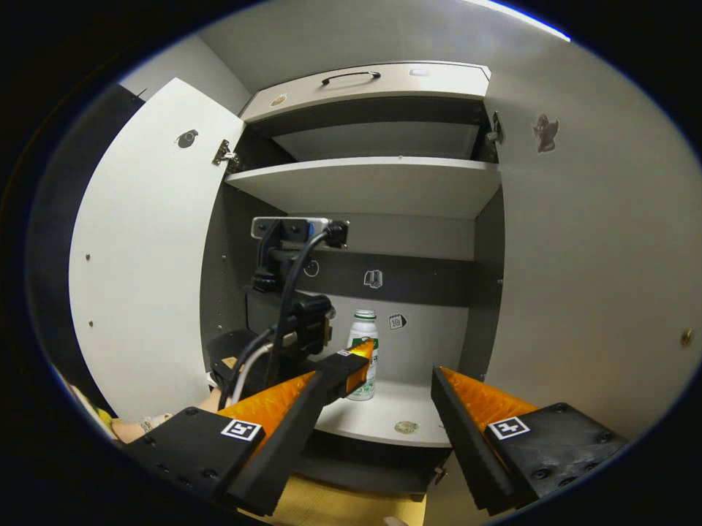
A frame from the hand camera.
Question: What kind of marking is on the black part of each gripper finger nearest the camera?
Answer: A square black-and-white marker

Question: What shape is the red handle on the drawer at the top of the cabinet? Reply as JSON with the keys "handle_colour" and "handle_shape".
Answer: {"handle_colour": "black, not red", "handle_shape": "a slim, slightly curved bar"}

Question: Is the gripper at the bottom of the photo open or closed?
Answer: It is open.

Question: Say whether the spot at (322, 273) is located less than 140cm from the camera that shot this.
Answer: yes

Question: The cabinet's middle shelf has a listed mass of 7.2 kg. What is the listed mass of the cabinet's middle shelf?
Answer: The middle shelf has a listed mass of 7.2 kg.

